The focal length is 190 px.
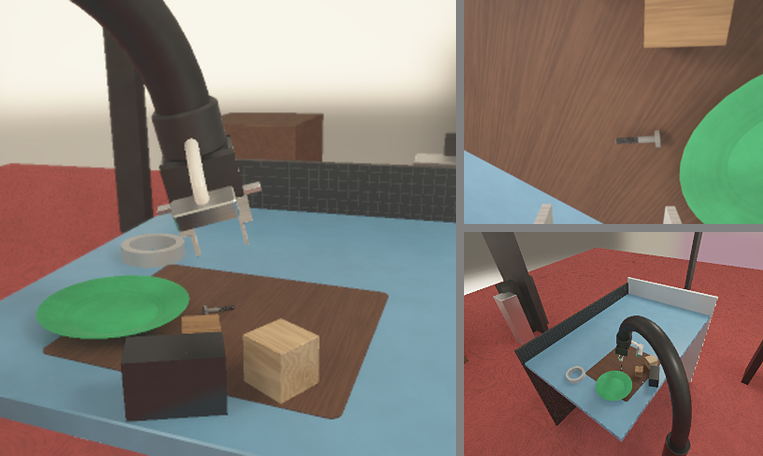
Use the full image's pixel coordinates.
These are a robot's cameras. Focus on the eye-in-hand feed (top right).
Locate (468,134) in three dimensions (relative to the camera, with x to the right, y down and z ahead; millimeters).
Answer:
(-171, 27, 224)

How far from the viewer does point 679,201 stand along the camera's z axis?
20.1cm

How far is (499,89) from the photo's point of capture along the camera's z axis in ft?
0.61

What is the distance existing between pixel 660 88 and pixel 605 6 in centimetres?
7.2

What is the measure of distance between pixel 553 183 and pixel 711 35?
0.22 metres

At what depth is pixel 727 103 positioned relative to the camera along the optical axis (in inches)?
5.14

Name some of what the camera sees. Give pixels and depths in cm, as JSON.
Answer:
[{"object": "block", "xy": [689, 1], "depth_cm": 9.3}, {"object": "plate", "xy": [760, 163], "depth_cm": 16.0}, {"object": "bolt", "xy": [641, 139], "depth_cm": 16.7}]

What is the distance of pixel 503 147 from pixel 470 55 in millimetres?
103

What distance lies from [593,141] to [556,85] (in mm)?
65

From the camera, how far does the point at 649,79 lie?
6.02 inches

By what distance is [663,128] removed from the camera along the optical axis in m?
0.17

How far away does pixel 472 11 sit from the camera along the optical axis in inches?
6.24

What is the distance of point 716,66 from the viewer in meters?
0.14

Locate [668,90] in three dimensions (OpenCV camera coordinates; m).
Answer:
(0.043, -0.017, 0.154)

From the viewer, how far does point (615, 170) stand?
20.0 cm
